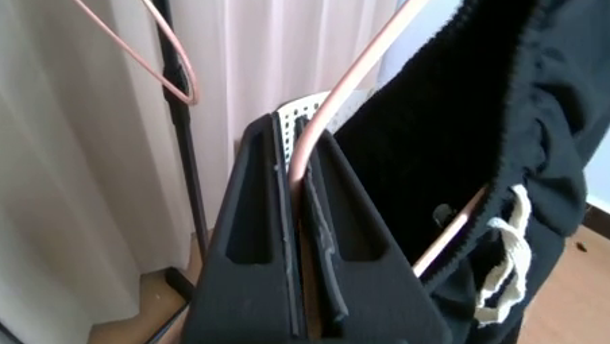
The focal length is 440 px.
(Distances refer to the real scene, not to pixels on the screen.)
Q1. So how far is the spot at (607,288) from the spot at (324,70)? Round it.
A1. about 98 cm

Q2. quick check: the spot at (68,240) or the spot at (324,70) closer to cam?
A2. the spot at (68,240)

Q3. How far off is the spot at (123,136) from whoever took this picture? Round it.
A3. about 80 cm

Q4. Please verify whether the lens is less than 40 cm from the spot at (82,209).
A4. no

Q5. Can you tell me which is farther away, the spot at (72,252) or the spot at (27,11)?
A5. the spot at (72,252)

